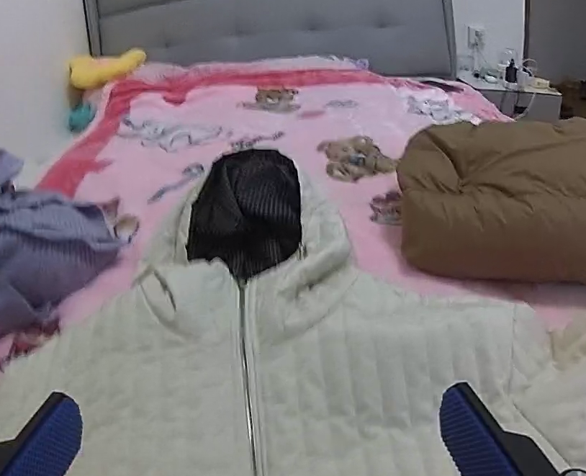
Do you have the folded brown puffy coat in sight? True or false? true
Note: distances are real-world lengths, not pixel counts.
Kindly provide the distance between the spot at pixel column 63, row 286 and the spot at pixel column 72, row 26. 142 cm
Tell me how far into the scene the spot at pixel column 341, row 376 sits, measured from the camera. 37 cm
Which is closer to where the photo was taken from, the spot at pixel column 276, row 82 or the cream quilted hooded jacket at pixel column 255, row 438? the cream quilted hooded jacket at pixel column 255, row 438
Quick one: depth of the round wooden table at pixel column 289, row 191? I don't see any round wooden table in this image.
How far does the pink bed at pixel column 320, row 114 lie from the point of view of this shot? 115 cm
